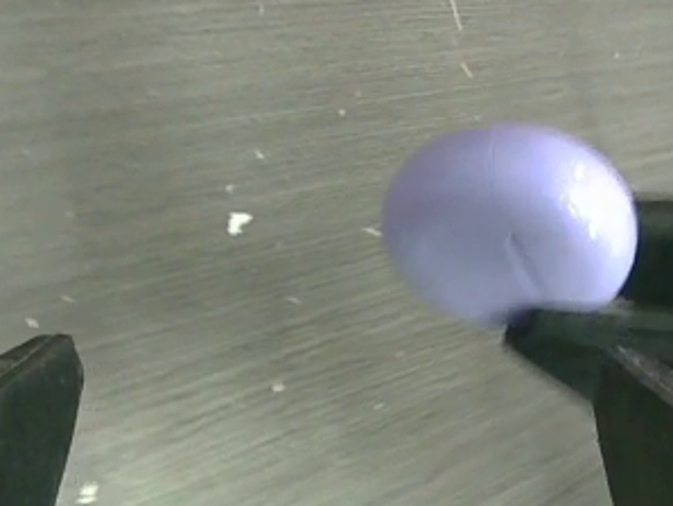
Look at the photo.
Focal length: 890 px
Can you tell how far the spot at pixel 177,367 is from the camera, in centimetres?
30.5 centimetres.
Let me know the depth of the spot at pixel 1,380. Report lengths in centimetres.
12.1 centimetres.
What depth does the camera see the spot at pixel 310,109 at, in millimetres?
347 millimetres.
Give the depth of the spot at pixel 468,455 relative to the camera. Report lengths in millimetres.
386 millimetres.
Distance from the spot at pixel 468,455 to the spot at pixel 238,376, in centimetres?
12.3 centimetres.
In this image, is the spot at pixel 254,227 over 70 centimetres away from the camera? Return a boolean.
False
